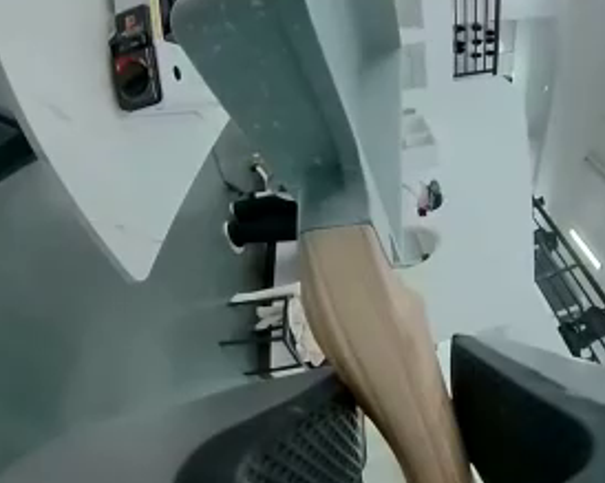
Compute the depth of point (449, 170) in camera coordinates. Measure in mm. Roughly is fine.

about 2939 millimeters

what's the real distance point (449, 217) to point (288, 148)
Measure in mm. Roughly is fine.

about 2819 millimeters

How far into the scene is point (425, 424), counting from the camera? Measure in mm. Roughly is fine.

about 90 millimeters

Checking: how far is point (334, 318) from my camera right now? Measure in mm. Roughly is fine.

about 95 millimeters

Does point (343, 272) or point (449, 217) sit farther from the camera?

point (449, 217)

